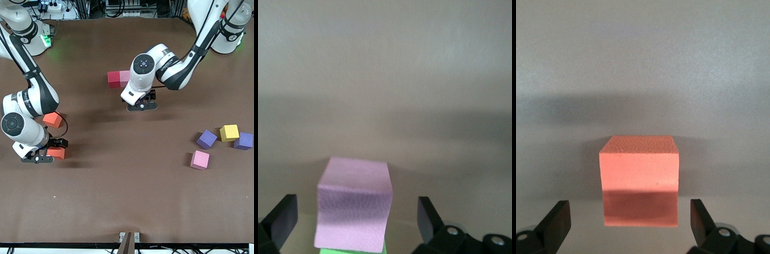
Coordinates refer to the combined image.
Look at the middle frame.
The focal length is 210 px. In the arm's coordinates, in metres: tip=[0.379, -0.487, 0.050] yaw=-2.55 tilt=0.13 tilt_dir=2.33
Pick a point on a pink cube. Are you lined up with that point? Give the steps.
Pink cube: pixel (354, 203)
Where the gripper would land: (357, 206)
Offset right in the image: about -0.002 m
Offset up in the image: about 0.004 m
Image right, in the arm's axes = (cos(yaw), sin(yaw)) = (cos(-2.55), sin(-2.55)) = (-0.830, -0.558)
Image up, in the arm's axes = (-sin(yaw), cos(yaw)) = (0.558, -0.830)
Move = offset right * image right + offset up * image up = -0.002 * (-0.830, -0.558) + 0.004 * (0.558, -0.830) = (0.004, -0.002) m
Target = tip + move = (0.379, -0.487) + (0.004, -0.002) = (0.383, -0.489) m
Length of the move = sqrt(0.004^2 + (-0.002)^2) = 0.004 m
Lined up (within 0.02 m)? 0.004 < 0.02, so yes
